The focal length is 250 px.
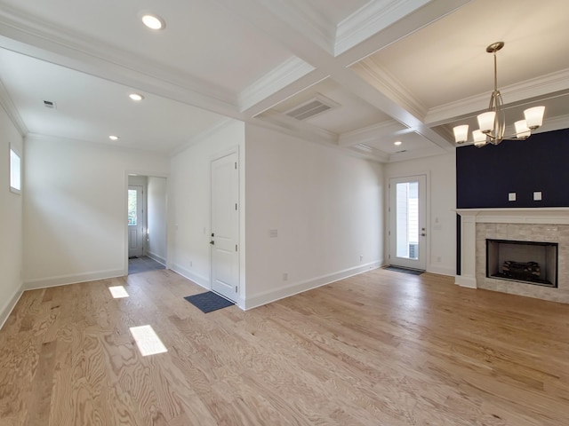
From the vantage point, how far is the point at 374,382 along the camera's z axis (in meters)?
2.09

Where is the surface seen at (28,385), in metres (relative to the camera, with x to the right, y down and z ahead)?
(-2.10, 1.42, 2.01)

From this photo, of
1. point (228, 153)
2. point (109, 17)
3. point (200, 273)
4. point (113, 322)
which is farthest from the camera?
point (200, 273)

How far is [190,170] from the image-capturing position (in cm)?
513

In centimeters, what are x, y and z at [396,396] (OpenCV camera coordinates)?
(88, 145, 193)

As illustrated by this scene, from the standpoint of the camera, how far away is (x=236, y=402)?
1.87 meters

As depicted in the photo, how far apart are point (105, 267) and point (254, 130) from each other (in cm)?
438

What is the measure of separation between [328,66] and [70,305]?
15.7 feet

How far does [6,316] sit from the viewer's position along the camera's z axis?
10.6 feet

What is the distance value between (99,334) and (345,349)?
2819 millimetres

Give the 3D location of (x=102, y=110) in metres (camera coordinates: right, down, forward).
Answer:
(-2.60, -1.47, 3.51)

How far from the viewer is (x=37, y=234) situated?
14.9 feet

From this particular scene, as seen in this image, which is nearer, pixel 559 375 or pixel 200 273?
pixel 559 375

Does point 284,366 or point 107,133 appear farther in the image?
point 107,133

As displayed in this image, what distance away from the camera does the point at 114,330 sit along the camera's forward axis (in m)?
2.96

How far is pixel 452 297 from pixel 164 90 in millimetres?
5160

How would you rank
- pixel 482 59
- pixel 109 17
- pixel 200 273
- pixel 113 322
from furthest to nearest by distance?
pixel 200 273 → pixel 113 322 → pixel 482 59 → pixel 109 17

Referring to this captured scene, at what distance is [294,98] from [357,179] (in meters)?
2.99

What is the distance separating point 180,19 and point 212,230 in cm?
311

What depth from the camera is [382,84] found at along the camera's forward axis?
2760 mm

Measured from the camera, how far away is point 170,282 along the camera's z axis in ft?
16.1

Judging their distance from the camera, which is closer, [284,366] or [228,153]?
[284,366]

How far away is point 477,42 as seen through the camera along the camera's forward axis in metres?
2.23
